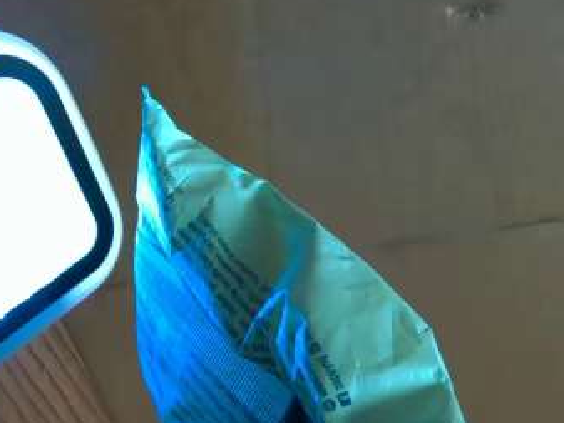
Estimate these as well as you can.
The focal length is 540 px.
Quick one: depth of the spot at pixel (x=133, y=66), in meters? It's roughly 0.252 m from the lens.
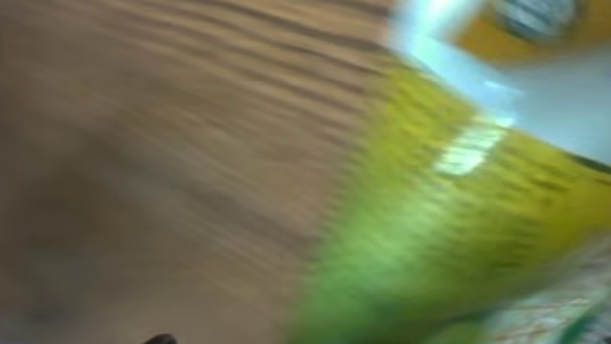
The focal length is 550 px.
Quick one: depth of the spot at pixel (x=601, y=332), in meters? It's roughly 0.119 m from the lens.
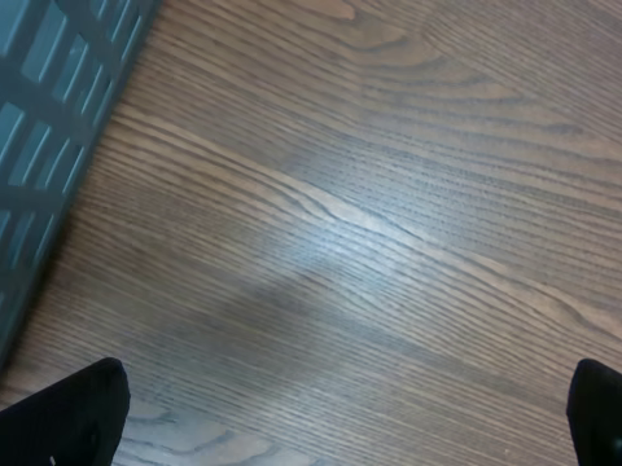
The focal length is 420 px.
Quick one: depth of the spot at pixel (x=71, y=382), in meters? It's roughly 0.083 m from the lens.
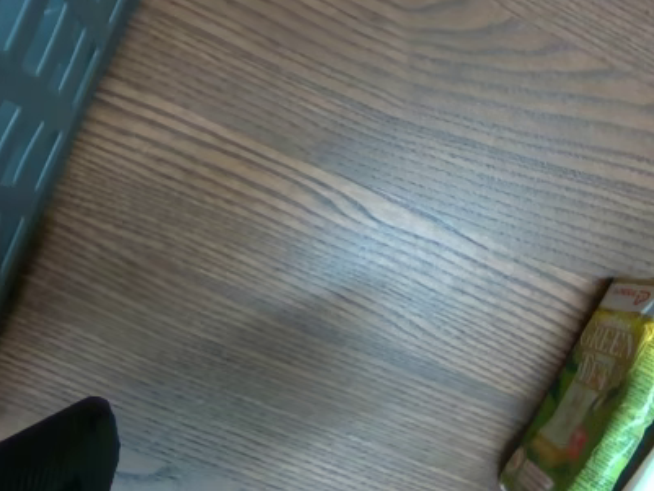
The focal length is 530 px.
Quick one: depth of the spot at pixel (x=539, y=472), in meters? It's roughly 0.245 m from the lens.
